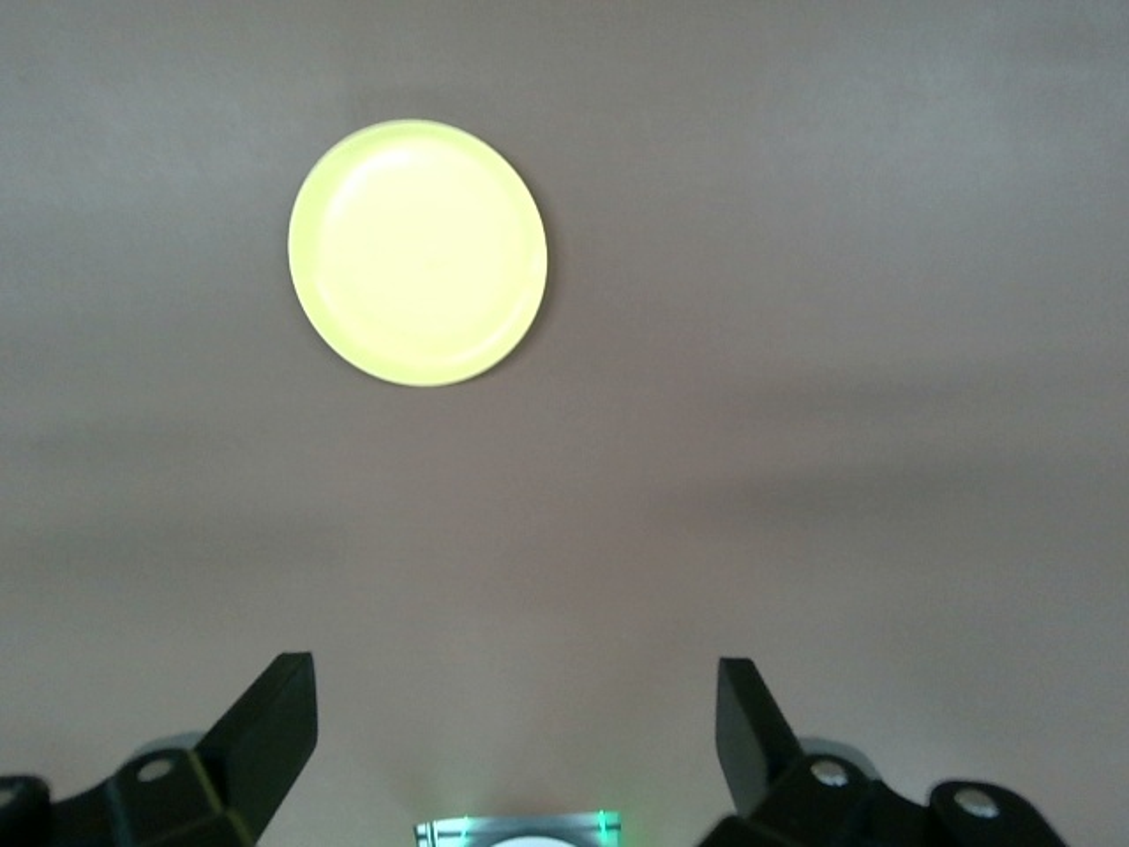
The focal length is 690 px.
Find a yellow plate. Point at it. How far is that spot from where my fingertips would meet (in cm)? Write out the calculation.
Where the fingertips would meet: at (523, 674), depth ≈ 16.4 cm
Yellow plate: at (417, 233), depth ≈ 50.1 cm
Ahead = object depth − fingertip depth = 50.1 − 16.4 = 33.7 cm
Right of the fingertips ≈ -10.1 cm
Down from the fingertips ≈ -20.1 cm
Straight-line distance = √(ahead² + right² + down²) = √(33.7² + (-10.1)² + (-20.1)²) = 40.5 cm
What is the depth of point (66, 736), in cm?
60.9
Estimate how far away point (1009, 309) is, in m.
0.529
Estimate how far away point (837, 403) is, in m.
0.545
